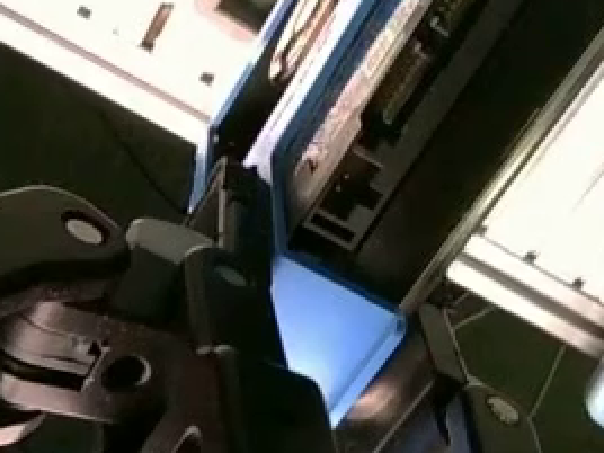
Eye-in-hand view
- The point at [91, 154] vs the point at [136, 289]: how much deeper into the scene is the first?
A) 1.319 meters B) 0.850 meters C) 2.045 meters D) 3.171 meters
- A) 1.319 meters
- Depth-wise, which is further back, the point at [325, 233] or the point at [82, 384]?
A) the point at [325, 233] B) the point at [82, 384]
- A) the point at [325, 233]
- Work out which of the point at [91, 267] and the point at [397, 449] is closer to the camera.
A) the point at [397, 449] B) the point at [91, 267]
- B) the point at [91, 267]
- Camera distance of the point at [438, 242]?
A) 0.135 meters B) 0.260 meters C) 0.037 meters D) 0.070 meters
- A) 0.135 meters
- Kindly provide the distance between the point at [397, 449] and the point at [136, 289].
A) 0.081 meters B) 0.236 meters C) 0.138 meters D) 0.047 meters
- D) 0.047 meters
